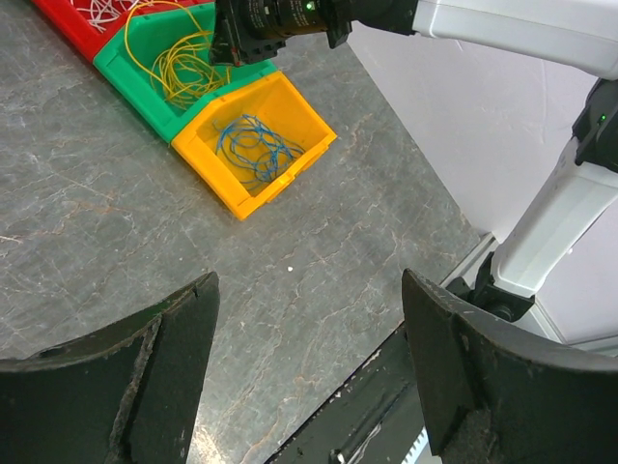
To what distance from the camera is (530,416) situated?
0.204 ft

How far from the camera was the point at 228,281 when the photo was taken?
0.425 m

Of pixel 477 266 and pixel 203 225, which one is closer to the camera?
pixel 203 225

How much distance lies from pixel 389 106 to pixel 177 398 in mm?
799

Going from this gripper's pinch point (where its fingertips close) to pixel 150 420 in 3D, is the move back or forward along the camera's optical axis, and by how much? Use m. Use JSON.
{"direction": "back", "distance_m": 0.063}

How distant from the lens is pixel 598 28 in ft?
0.935

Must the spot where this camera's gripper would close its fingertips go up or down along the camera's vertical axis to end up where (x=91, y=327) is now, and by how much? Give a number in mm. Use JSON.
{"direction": "down", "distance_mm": 64}

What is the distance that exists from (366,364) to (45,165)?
0.420 m

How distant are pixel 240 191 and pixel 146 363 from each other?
1.177 ft

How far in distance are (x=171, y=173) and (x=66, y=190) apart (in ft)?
0.361

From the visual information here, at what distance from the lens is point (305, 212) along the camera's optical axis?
1.762 ft

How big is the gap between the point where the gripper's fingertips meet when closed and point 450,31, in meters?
0.275

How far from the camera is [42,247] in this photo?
33.6 cm

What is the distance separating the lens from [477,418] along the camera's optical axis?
82 mm

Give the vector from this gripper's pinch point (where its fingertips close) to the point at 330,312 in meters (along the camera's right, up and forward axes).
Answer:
(0.022, -0.083, 0.337)

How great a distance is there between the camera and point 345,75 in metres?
0.760

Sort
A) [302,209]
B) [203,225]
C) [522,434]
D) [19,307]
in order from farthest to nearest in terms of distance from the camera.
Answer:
[302,209], [203,225], [19,307], [522,434]

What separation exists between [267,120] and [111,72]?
8.20 inches

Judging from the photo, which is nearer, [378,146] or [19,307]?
[19,307]

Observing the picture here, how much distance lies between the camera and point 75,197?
1.215 feet

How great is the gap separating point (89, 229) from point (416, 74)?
27.34 inches

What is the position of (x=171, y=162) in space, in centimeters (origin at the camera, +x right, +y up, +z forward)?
(-17.1, 8.3, 44.8)

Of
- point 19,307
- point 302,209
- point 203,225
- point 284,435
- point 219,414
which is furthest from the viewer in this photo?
point 302,209

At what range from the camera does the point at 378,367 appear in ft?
1.607

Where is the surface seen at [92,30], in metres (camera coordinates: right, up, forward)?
(-0.244, 0.222, 0.410)

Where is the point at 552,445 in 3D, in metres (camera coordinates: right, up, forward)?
(0.038, -0.034, 0.060)

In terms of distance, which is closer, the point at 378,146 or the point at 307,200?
the point at 307,200
